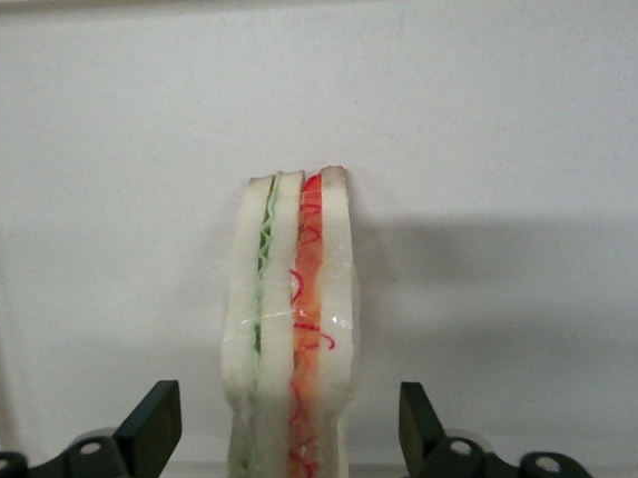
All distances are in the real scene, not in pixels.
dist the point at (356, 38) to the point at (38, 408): 0.267 m
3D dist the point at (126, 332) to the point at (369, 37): 0.195 m
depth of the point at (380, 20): 0.195 m
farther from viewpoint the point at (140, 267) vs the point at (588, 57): the point at (140, 267)
